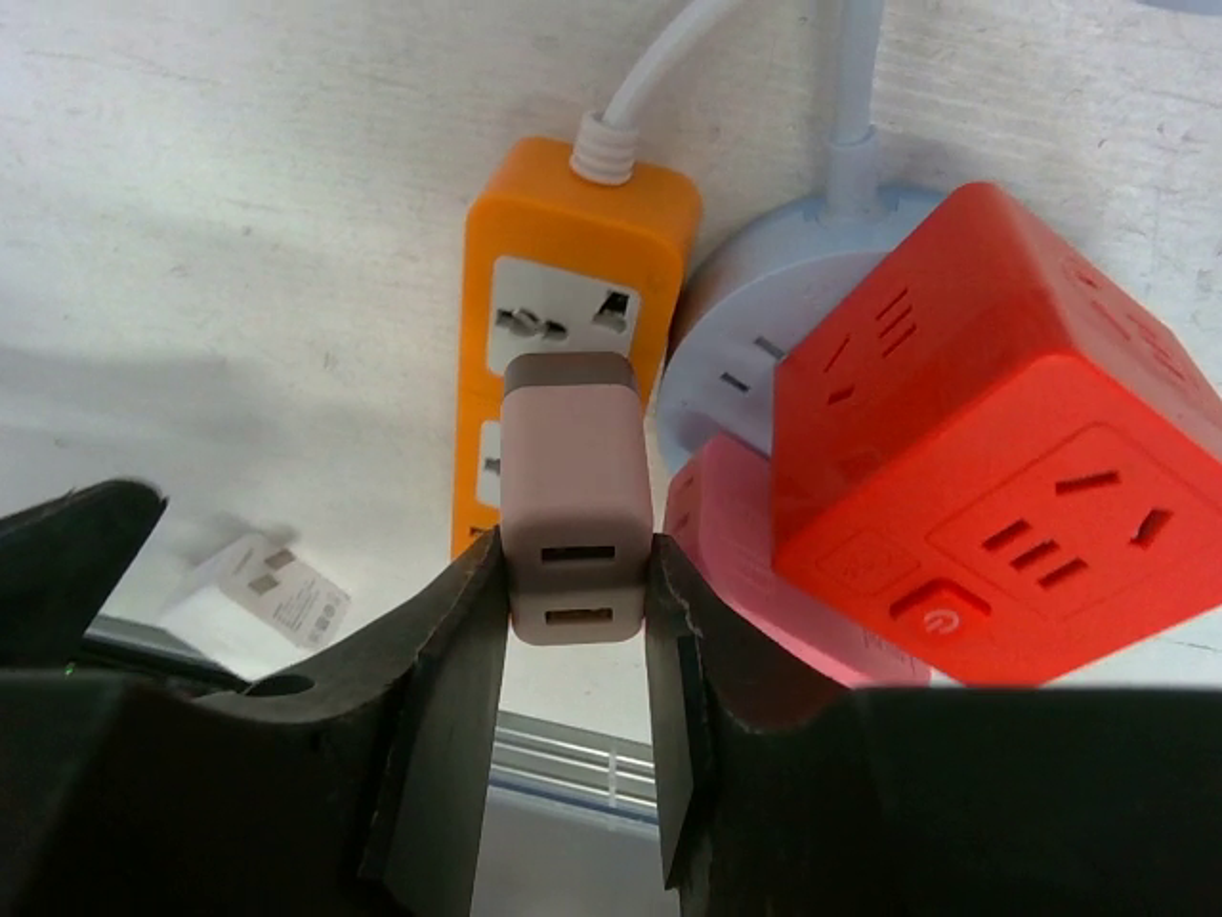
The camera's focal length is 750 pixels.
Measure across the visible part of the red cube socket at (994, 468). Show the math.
True span ≈ 8.2 cm
Opposite edges: (823, 324), (1176, 622)
Span in the image = √((1176 − 823)² + (622 − 324)²) = 462 px
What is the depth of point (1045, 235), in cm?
13.0
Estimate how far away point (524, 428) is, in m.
0.14
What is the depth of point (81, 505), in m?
0.19
